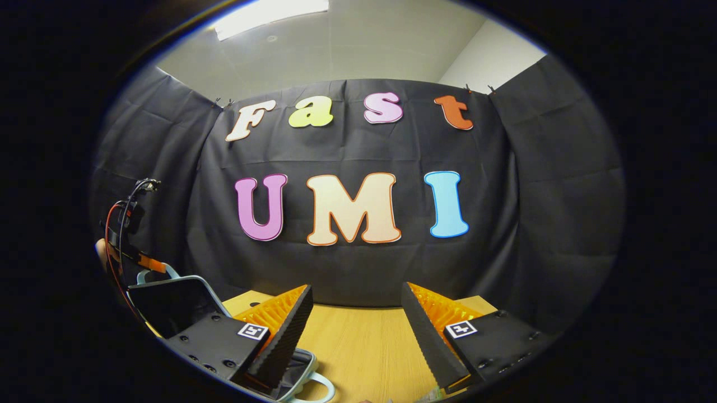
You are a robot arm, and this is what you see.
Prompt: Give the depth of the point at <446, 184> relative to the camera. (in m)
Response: 0.713

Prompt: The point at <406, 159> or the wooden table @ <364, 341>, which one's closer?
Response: wooden table @ <364, 341>

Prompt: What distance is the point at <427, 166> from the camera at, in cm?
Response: 74.3

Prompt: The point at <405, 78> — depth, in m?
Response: 1.814

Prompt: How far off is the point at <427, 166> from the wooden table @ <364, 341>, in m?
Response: 0.828

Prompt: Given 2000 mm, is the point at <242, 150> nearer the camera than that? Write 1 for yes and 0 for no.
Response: 1

